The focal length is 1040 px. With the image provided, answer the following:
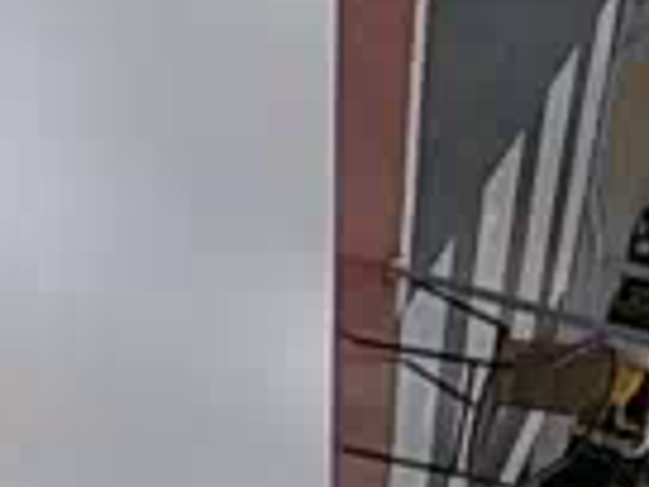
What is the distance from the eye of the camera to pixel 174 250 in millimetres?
469

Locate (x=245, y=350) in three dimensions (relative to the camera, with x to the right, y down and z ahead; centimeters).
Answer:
(-4.5, 5.9, 57.8)

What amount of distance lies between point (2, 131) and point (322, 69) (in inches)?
10.62

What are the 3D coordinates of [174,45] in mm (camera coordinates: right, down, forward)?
(-62, -82, 424)

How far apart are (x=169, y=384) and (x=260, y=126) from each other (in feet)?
0.44

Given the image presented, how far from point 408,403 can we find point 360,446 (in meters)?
0.48

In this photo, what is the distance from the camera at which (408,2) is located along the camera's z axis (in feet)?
10.69

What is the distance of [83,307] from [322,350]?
303 mm

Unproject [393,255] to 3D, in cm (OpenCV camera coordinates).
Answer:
(21.6, 4.1, 372.8)

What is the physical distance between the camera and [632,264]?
8.75 m

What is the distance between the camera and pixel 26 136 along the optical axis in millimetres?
347

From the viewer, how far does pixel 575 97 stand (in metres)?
5.77

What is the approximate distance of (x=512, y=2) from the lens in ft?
14.00

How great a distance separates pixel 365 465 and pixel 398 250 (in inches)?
34.46

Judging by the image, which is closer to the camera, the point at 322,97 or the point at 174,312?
the point at 174,312

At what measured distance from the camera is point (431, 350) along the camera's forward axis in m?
4.03

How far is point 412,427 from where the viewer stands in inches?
176.53

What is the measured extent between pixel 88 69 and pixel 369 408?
3.57m

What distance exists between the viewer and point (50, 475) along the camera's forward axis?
418 mm
